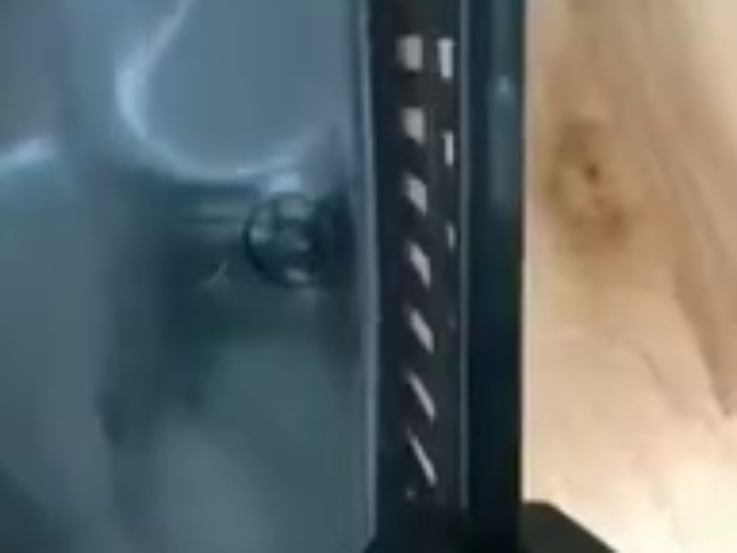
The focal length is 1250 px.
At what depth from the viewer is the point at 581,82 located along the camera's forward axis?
0.485 ft

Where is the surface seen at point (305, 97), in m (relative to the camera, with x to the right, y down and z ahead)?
(-0.008, -0.021, 0.150)

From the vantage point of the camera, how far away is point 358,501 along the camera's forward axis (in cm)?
15.8

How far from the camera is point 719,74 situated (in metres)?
0.146

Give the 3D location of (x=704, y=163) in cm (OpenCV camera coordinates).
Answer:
(4.0, -1.3, 14.8)

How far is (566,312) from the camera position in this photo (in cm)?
15.2

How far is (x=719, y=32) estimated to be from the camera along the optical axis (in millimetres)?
146

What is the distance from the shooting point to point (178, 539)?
16.3 centimetres

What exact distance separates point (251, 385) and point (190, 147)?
0.031m

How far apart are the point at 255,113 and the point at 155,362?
1.36 inches

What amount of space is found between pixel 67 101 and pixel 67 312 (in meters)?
0.027

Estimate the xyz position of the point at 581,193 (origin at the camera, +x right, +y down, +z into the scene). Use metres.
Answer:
(0.025, -0.010, 0.150)

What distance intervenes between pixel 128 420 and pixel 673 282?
7.1 centimetres

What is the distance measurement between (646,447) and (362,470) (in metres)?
0.036

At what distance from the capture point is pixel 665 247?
150 mm

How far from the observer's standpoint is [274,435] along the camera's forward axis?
0.522 feet

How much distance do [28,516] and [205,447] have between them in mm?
27

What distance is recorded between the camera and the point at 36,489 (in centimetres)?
16.5
